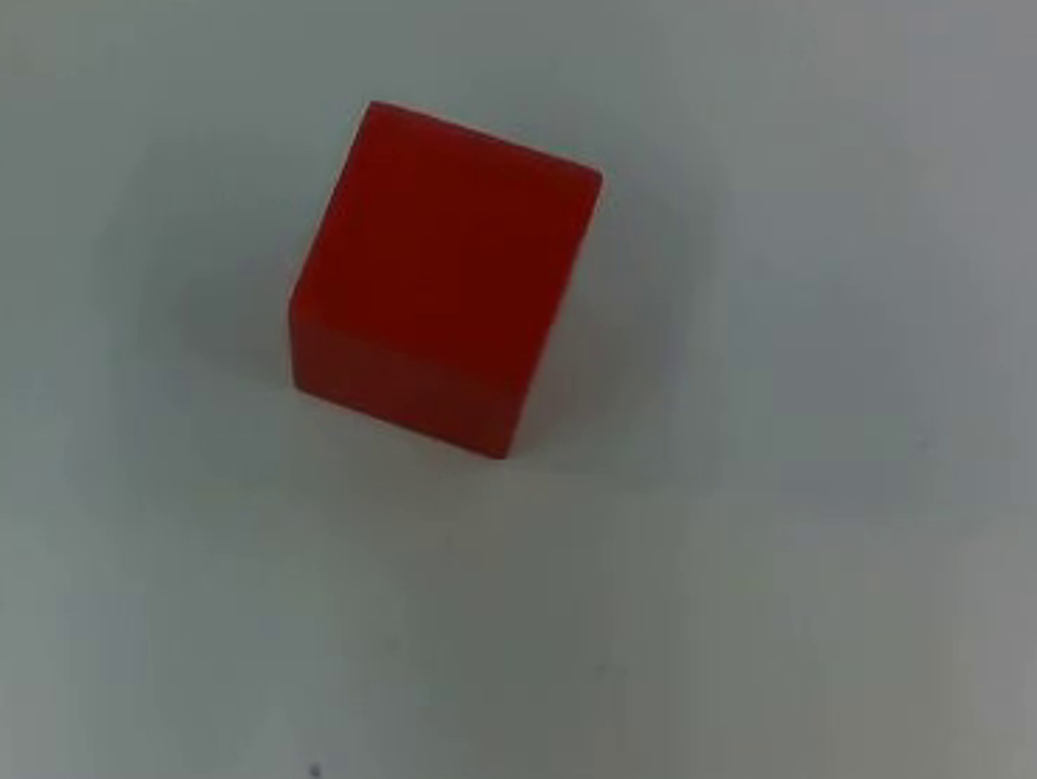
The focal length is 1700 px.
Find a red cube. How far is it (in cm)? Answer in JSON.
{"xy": [447, 278], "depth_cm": 33.0}
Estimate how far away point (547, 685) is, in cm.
35.7
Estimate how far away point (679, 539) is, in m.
0.365
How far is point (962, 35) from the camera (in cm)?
39.5
